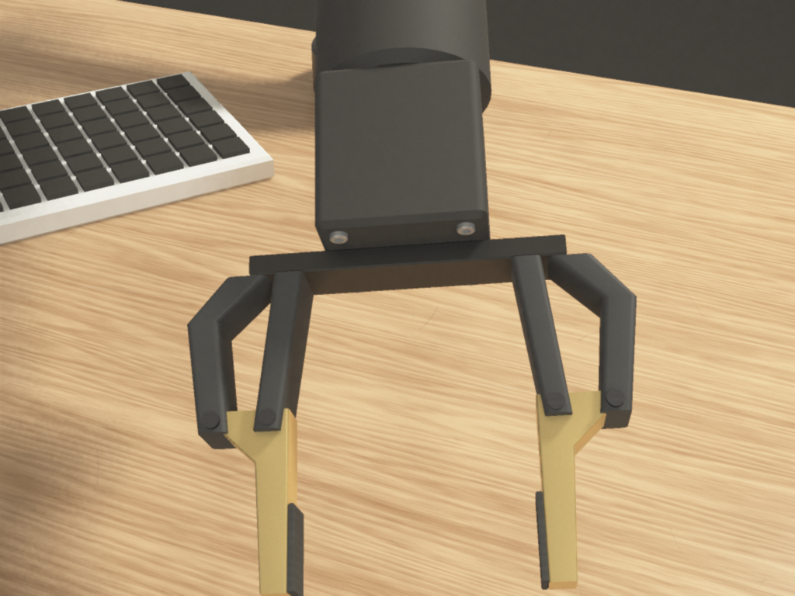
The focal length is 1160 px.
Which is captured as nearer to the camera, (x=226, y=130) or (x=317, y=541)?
(x=317, y=541)

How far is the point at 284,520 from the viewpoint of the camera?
29.5 cm

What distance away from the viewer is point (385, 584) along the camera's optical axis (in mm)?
403

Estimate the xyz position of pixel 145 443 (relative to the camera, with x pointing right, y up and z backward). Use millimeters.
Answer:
(-100, -58, -463)

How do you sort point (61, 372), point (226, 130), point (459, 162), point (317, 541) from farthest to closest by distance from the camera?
point (226, 130)
point (61, 372)
point (317, 541)
point (459, 162)

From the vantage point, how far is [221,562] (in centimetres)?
41.2

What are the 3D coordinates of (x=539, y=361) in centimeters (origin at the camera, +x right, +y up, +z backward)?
(3.7, -1.6, -30.0)

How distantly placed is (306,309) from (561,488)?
87 millimetres

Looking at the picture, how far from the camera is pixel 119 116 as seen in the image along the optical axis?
666mm

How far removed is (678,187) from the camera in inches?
24.91

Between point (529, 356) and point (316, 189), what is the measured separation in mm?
73

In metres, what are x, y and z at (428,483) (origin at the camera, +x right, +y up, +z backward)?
(0.012, -0.071, -0.445)

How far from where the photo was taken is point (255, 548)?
417mm

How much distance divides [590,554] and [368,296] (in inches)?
7.15

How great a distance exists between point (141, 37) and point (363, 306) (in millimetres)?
360

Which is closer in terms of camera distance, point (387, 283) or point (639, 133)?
point (387, 283)

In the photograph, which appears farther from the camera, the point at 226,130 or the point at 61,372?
the point at 226,130

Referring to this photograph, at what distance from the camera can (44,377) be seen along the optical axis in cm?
49.7

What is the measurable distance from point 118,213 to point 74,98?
0.12 metres

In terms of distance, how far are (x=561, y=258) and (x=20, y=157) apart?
411 millimetres

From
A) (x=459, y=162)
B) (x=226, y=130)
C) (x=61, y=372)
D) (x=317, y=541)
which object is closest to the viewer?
(x=459, y=162)

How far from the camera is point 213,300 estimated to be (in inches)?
12.49

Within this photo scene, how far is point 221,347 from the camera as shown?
1.031ft
